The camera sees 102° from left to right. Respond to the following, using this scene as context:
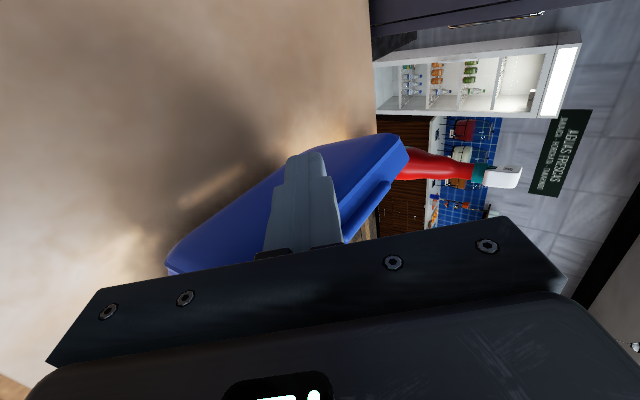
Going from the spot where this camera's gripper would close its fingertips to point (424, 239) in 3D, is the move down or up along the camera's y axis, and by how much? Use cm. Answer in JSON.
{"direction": "down", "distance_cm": 2.8}

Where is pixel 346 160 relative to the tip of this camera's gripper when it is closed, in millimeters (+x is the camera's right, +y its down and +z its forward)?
(30, -15, 66)

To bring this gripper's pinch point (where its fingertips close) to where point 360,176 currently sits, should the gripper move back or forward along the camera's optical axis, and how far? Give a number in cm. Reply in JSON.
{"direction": "forward", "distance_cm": 4.0}

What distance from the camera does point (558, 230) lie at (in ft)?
11.41

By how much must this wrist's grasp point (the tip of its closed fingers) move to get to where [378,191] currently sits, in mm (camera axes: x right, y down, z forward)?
(51, 12, 41)

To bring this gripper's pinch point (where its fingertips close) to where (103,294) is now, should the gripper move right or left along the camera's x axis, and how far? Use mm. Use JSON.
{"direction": "left", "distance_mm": 51}

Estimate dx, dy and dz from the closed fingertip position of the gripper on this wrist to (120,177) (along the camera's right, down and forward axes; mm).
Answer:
(-157, 0, 64)

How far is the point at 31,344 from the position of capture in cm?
19.3

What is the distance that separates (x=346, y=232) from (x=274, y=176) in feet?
0.42

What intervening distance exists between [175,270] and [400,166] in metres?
0.19

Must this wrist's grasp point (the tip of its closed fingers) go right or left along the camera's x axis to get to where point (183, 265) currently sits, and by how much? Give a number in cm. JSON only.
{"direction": "left", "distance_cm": 8.3}

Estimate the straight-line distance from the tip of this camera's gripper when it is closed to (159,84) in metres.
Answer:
0.17

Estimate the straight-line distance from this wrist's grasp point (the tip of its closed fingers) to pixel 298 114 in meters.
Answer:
0.24

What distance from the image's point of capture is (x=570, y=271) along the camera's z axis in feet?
12.10

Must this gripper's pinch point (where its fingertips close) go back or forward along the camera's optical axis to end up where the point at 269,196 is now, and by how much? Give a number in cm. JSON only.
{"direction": "forward", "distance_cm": 6.5}

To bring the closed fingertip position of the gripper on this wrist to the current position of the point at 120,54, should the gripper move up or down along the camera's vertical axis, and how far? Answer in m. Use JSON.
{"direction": "up", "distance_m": 0.093}

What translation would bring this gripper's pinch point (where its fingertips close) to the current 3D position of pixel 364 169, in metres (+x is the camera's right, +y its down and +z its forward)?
(0.041, -0.005, 0.045)

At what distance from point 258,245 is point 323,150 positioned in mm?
154

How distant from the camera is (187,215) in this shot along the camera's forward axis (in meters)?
0.27

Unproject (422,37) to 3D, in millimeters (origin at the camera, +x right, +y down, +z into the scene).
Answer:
(1234, -1956, 3148)
